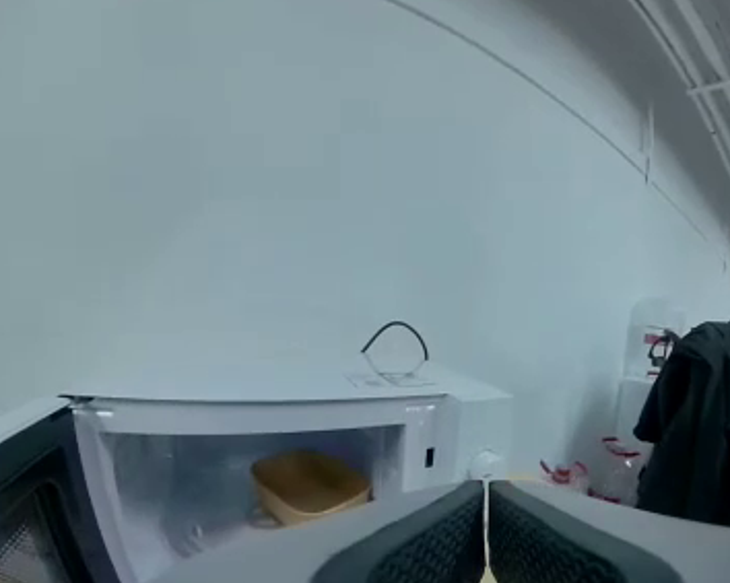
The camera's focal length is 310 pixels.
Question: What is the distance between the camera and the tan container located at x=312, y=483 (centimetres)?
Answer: 42.9

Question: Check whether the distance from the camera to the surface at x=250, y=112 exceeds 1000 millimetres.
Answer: no

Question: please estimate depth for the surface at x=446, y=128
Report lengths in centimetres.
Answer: 93.2

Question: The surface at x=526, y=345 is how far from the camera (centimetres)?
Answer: 103.1

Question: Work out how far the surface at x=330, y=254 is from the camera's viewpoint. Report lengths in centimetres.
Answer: 82.6

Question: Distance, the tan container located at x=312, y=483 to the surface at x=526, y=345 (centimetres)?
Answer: 91.5

